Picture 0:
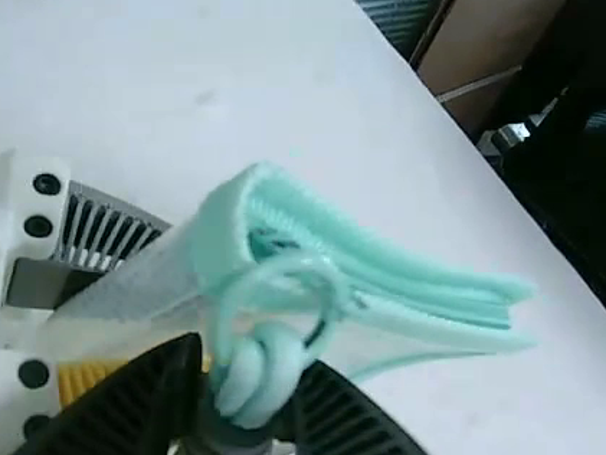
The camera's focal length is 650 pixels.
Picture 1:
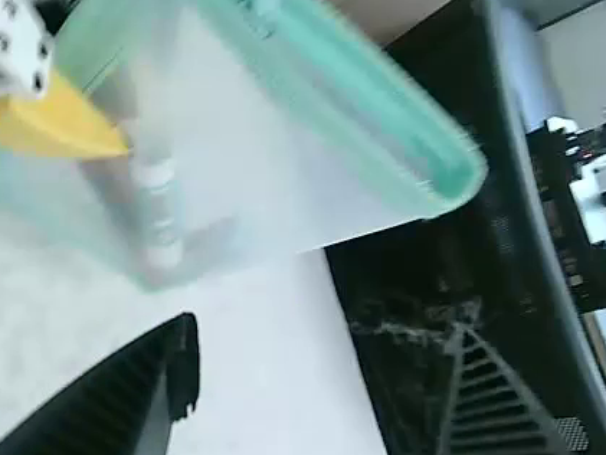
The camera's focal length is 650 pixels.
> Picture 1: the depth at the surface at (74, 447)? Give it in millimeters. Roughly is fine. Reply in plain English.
The camera is separated from the surface at (74, 447) by 89 millimetres.
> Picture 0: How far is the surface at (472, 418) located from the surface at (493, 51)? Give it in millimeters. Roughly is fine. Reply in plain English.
Measured in 3D, the distance from the surface at (472, 418) to the surface at (493, 51) is 1175 millimetres.
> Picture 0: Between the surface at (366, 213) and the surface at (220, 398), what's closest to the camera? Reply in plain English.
Looking at the surface at (366, 213) and the surface at (220, 398), the camera sits closer to the surface at (220, 398).
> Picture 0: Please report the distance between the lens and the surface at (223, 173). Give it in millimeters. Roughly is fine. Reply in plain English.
The camera sees the surface at (223, 173) at a depth of 425 millimetres.
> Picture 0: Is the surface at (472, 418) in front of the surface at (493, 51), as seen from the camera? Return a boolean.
True
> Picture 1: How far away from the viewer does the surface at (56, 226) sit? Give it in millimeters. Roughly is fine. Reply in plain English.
The surface at (56, 226) sits 364 millimetres from the camera.
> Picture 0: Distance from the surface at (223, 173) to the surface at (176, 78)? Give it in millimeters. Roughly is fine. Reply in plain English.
Measured in 3D, the distance from the surface at (176, 78) to the surface at (223, 173) is 83 millimetres.
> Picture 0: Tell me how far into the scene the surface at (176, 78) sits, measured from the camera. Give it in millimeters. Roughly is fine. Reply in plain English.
The surface at (176, 78) sits 454 millimetres from the camera.
